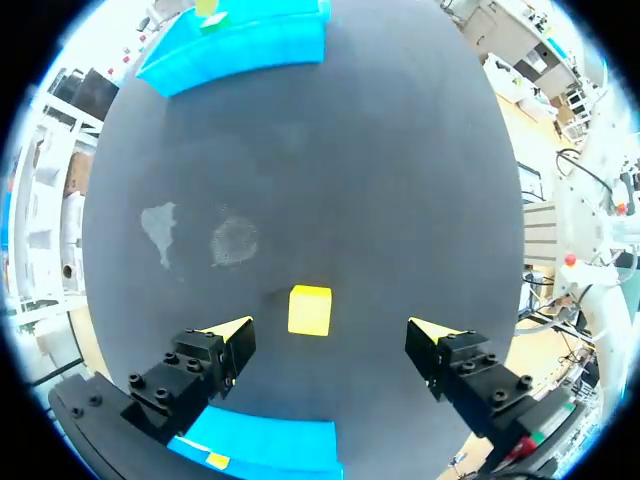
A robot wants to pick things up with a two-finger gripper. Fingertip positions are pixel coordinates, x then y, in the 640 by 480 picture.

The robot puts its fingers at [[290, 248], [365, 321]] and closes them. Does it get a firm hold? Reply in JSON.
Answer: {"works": false, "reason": "slips"}

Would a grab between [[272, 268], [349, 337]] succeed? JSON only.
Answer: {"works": true}

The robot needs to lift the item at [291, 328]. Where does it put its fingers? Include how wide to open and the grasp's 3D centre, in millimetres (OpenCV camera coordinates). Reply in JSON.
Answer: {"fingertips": [[280, 302], [342, 308]], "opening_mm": 52, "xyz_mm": [-15, 50, 167]}

